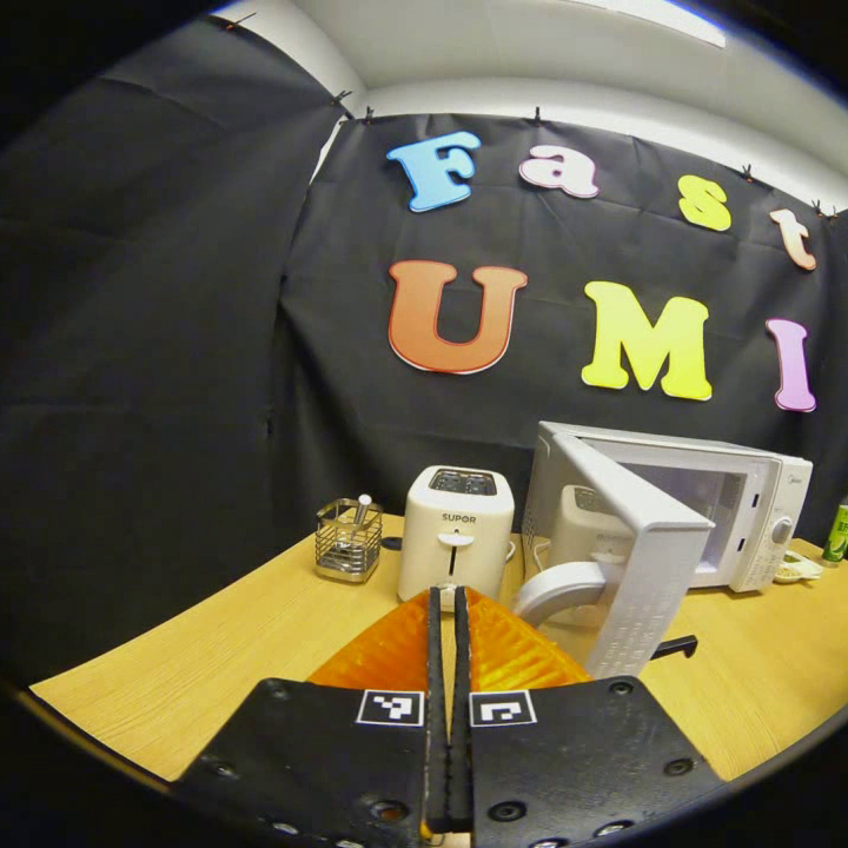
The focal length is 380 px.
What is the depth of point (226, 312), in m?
0.681
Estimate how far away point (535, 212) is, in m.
0.822
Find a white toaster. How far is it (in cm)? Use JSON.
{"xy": [459, 504], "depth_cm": 38.8}
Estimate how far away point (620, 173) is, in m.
0.791
